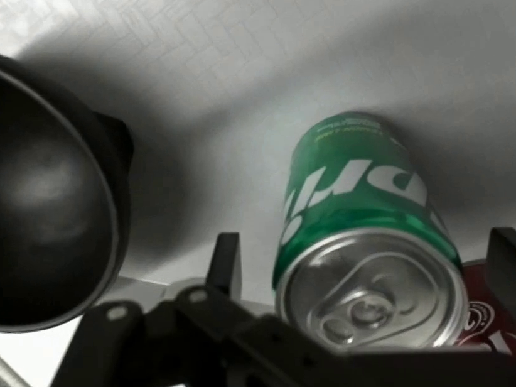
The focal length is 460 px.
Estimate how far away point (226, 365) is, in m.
0.097
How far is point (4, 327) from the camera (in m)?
0.199
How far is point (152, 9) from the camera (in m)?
0.199
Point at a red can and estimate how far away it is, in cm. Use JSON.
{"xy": [492, 332], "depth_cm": 19.5}
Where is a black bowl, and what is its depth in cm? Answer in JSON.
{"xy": [1, 161], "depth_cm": 21.6}
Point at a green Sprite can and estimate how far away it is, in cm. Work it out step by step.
Position in the image: (370, 288)
Edge pixels: (282, 235), (444, 227)
Size in pixels = sqrt((444 - 282)^2 + (235 - 227)^2) = 162 px
Actual size: about 4.7 cm
Distance from the camera = focal length * actual size / size in pixels = 460 * 4.7 / 162 = 13.3 cm
